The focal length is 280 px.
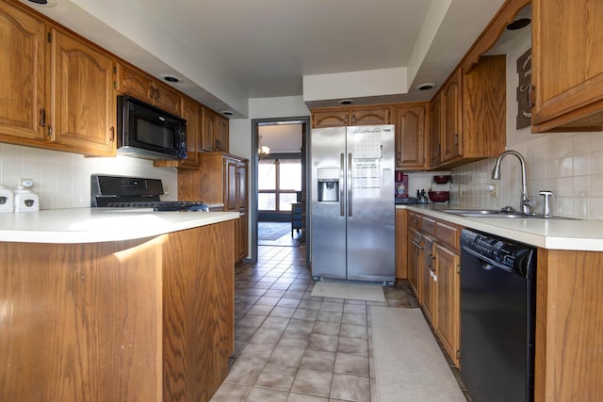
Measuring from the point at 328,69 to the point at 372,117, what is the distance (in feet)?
2.61

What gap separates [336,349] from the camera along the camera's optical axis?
1.86 metres

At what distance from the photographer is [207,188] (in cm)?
351

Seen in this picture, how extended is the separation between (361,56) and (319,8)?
87 cm

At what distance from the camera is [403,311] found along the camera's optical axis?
2488 millimetres

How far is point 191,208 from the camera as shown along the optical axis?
242 centimetres

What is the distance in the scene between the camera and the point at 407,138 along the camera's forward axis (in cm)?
340

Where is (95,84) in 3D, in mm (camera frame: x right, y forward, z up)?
(-1526, 2047, 866)

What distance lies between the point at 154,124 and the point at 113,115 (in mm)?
370

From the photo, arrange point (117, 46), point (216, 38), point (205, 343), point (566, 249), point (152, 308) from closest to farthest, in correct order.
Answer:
point (566, 249) → point (152, 308) → point (205, 343) → point (117, 46) → point (216, 38)

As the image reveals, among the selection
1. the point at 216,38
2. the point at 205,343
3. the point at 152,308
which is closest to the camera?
the point at 152,308

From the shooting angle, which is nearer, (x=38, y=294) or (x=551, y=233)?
(x=551, y=233)

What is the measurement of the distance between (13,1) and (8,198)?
3.67 feet

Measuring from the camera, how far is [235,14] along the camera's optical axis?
223 cm

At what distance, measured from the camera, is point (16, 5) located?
5.13 ft

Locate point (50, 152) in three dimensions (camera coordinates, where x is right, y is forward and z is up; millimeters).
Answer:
(-1842, 2025, 352)

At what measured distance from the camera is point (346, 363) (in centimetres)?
171

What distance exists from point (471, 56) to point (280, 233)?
19.4 ft

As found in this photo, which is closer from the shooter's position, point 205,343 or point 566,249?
point 566,249

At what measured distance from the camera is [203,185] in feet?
11.5

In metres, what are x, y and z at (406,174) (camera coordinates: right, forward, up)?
(1.40, 3.68, 0.35)

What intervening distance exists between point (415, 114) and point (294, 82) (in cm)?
157

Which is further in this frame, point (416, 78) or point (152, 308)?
point (416, 78)
